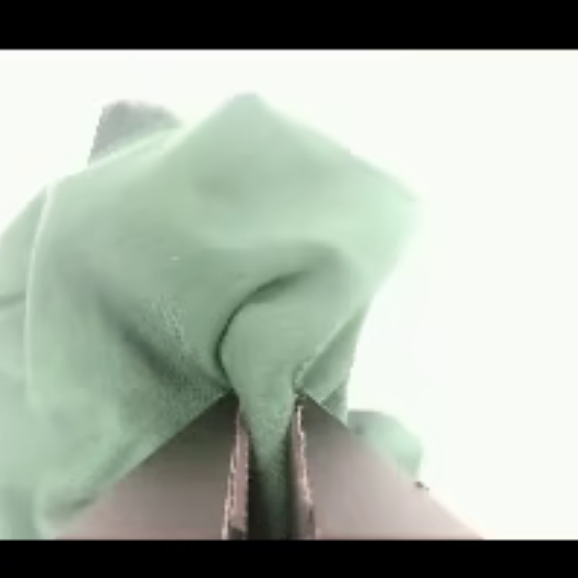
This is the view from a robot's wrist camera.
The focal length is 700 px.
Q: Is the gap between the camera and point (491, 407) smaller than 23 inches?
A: yes
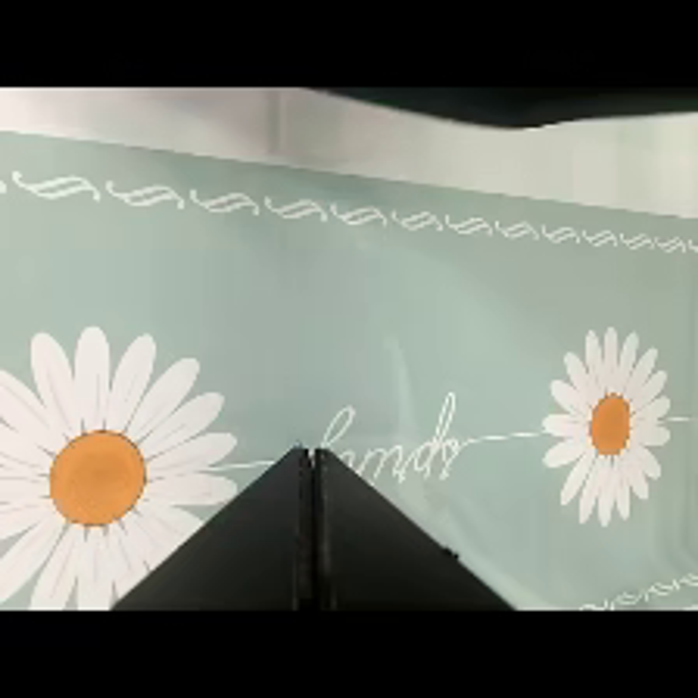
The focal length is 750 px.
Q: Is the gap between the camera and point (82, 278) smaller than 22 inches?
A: yes
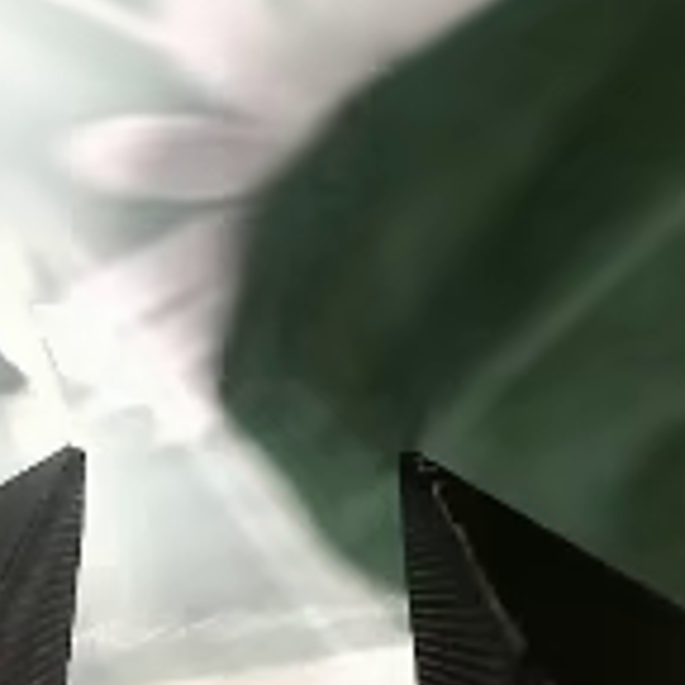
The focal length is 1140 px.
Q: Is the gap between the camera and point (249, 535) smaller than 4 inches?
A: no
